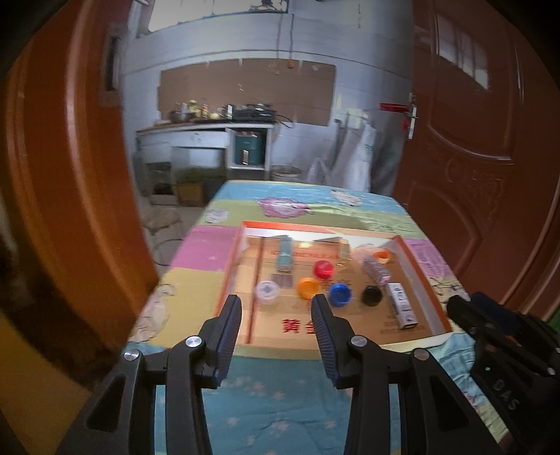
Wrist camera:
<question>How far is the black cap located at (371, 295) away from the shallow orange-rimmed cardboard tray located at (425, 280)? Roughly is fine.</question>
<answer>0.10 m.</answer>
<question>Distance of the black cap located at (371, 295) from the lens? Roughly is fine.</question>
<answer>0.27 m.</answer>
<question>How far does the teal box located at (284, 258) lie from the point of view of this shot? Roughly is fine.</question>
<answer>0.32 m.</answer>
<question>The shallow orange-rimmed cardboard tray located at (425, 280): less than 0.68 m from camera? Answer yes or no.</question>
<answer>Yes.</answer>
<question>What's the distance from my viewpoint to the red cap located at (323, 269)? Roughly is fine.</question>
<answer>0.30 m.</answer>
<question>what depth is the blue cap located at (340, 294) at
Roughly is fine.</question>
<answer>0.27 m.</answer>
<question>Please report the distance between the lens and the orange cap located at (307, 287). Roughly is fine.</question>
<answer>0.28 m.</answer>
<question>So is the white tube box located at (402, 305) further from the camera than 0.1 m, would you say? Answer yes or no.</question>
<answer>Yes.</answer>
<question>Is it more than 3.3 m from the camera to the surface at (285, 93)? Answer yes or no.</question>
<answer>No.</answer>
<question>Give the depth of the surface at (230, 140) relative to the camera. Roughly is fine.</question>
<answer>1.52 m.</answer>
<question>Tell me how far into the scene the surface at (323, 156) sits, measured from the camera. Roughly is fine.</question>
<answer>1.97 m.</answer>
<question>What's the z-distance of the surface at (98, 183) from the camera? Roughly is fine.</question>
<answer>0.15 m.</answer>
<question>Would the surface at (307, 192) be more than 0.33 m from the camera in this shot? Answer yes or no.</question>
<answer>Yes.</answer>
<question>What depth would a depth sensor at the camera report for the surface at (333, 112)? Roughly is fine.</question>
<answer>1.73 m.</answer>
